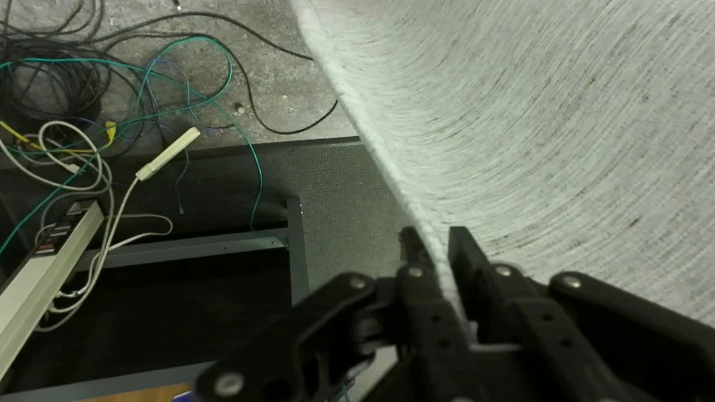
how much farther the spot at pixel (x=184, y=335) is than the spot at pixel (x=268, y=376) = 1.13m
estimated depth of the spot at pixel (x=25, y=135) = 1.25m
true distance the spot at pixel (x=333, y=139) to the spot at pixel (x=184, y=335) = 0.78m
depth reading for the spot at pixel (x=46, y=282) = 1.08m
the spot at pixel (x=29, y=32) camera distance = 1.14m
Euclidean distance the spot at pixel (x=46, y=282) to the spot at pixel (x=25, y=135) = 0.49m
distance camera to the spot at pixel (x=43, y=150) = 1.26m
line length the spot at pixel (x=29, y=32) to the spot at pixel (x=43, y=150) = 0.34m
